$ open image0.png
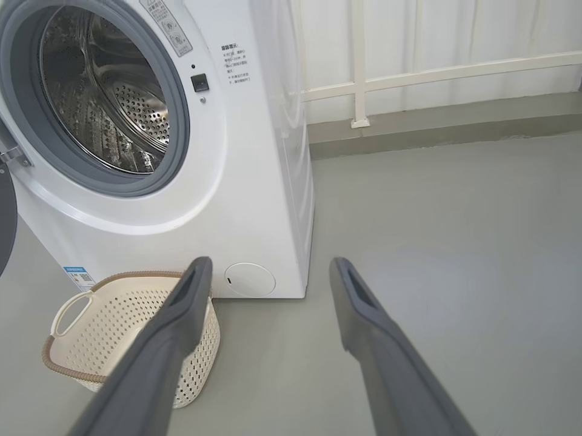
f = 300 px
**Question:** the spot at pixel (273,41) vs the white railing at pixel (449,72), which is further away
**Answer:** the white railing at pixel (449,72)

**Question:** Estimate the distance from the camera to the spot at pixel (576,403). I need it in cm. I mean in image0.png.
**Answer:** about 42.2 cm

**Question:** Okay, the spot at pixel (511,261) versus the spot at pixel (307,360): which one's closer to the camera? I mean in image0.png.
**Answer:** the spot at pixel (307,360)

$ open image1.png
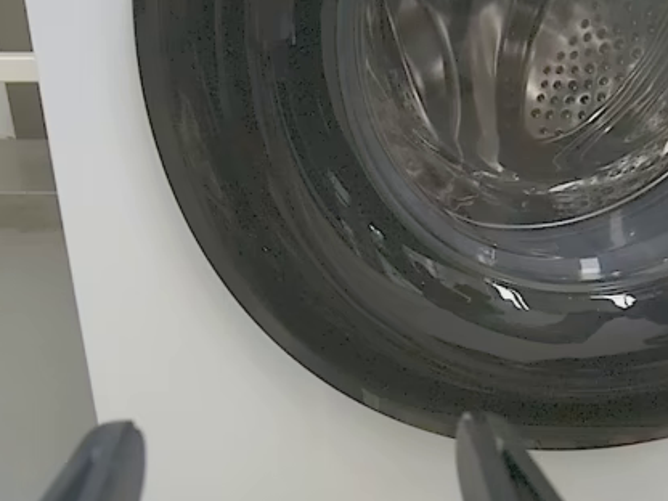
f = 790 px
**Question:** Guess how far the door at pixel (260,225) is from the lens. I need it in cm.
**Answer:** about 41.1 cm

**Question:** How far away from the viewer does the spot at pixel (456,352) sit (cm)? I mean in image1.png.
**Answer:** about 45.3 cm

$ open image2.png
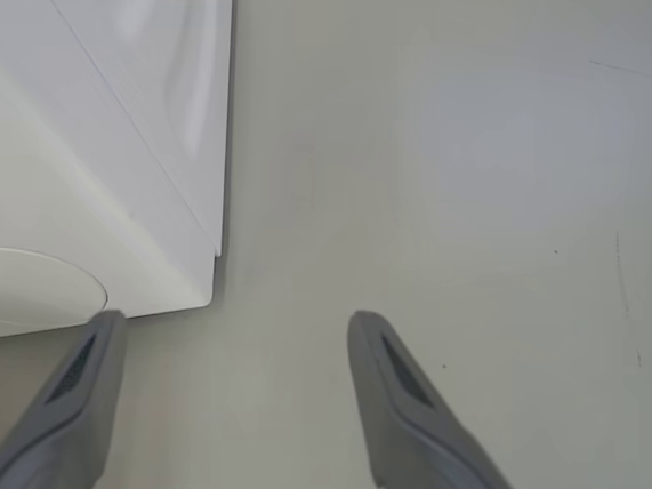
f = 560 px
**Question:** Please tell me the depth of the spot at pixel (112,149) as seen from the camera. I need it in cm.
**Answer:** about 24.4 cm

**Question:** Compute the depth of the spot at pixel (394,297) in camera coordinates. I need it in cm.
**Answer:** about 35.2 cm

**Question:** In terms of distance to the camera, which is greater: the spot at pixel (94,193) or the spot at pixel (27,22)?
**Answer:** the spot at pixel (94,193)

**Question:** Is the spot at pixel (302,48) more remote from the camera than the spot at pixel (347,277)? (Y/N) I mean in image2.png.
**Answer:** Y

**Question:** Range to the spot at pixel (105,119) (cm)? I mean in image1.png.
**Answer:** about 40.3 cm

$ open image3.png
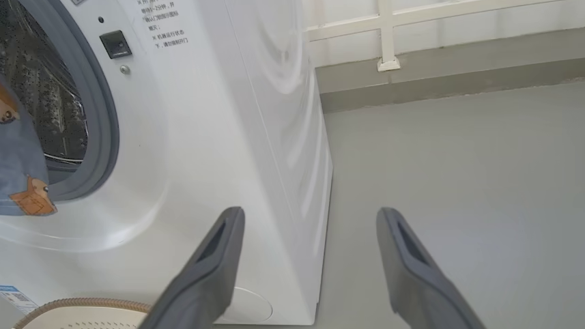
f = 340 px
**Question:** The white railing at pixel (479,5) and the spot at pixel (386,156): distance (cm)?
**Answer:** about 52.7 cm

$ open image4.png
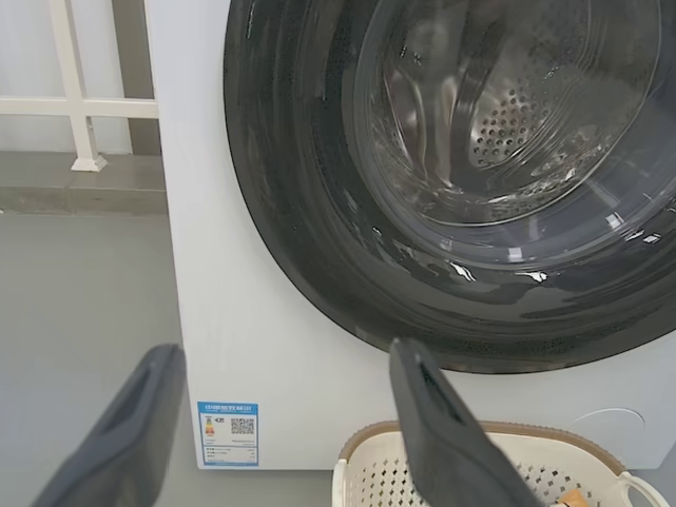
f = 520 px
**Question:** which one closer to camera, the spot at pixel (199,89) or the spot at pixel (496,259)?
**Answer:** the spot at pixel (199,89)

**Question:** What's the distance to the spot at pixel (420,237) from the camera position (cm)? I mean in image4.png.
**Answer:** about 46.5 cm

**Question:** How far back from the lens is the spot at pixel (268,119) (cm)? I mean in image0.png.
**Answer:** about 40.6 cm

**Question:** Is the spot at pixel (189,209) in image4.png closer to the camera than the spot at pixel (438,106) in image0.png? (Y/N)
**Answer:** Y

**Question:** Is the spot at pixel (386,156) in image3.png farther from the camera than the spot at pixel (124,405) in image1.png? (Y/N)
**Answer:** Y

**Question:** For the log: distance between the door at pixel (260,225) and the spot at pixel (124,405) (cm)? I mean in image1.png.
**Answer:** about 16.0 cm

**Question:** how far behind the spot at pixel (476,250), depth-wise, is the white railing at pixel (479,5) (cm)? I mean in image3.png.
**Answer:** about 36.5 cm

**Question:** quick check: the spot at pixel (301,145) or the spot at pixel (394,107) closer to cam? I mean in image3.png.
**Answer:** the spot at pixel (301,145)

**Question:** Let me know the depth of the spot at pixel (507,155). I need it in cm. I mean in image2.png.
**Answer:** about 38.8 cm

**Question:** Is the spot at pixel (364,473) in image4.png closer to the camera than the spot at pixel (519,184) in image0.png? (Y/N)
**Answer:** Y

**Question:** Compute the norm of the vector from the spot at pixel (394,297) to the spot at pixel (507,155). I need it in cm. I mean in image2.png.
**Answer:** about 12.1 cm

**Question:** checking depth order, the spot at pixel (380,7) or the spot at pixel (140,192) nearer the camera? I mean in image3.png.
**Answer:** the spot at pixel (140,192)

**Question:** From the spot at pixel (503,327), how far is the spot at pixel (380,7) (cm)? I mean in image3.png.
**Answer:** about 84.8 cm

